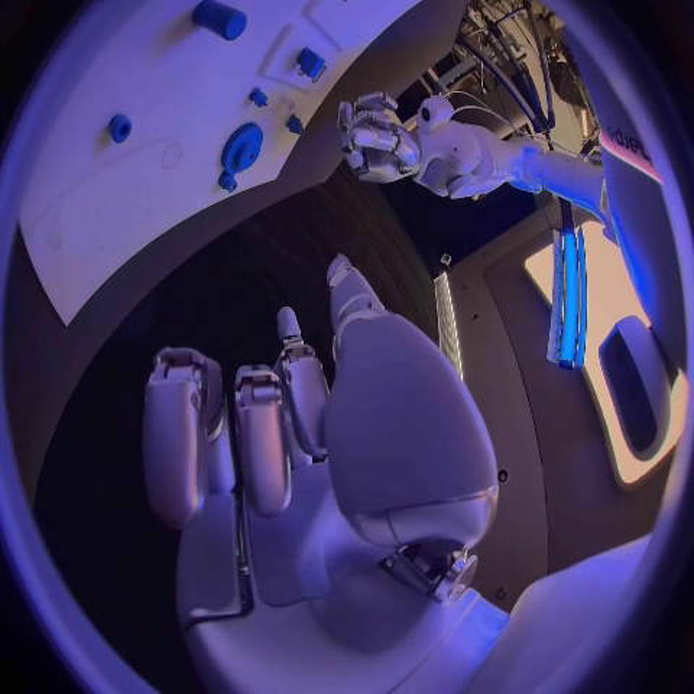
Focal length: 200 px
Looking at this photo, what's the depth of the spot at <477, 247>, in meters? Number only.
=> 2.243
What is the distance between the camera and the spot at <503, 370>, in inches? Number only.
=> 50.0
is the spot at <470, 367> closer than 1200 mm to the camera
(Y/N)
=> N
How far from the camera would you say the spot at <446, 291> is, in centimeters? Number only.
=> 229.8
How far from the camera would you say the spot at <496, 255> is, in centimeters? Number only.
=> 195.2
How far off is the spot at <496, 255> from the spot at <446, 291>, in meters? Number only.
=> 0.817
